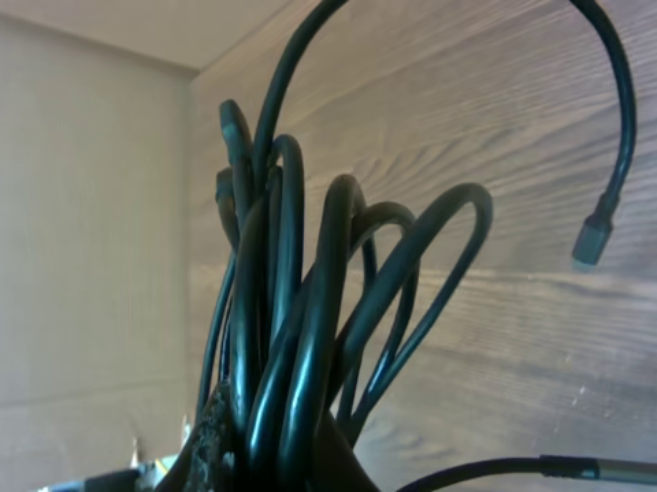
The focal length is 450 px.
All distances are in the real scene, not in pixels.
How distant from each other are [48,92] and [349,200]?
0.841 metres

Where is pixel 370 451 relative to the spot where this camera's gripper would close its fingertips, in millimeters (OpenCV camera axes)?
(55, 193, 402)

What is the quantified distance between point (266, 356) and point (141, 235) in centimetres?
82.0

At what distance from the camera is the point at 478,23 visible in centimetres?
40.6

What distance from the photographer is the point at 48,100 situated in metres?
0.722

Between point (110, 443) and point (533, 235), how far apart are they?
0.781 m

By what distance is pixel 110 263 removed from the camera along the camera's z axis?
0.785 m

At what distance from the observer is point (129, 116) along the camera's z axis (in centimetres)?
81.5

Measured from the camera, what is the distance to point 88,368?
29.65 inches

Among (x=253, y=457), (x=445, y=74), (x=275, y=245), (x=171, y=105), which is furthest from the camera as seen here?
(x=171, y=105)

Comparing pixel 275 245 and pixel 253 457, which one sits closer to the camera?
pixel 253 457

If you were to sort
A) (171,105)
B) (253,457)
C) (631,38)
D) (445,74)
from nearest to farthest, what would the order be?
(253,457) → (631,38) → (445,74) → (171,105)

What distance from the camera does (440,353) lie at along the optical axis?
43.1 centimetres

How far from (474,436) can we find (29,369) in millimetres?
688

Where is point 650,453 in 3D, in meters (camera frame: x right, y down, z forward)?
(0.209, 0.135, 0.311)

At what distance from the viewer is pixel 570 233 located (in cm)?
34.8

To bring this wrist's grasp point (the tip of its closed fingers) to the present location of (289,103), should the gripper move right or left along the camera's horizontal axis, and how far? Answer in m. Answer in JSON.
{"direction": "left", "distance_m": 0.046}

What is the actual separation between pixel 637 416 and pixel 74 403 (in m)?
0.789

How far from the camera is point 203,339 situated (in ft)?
2.680

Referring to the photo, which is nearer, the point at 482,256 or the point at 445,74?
the point at 482,256

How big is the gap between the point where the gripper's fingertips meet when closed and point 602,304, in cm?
31.2

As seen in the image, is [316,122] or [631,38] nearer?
[631,38]

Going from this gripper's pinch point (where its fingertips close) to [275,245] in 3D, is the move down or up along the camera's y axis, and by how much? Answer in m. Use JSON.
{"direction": "up", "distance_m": 0.034}

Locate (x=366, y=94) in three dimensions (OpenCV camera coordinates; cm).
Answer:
(4.1, -17.1, 50.7)

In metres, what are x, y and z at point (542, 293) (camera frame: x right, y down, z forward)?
(0.165, 0.037, 0.362)

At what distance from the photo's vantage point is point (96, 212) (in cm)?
77.2

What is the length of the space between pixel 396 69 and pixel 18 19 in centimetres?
62.5
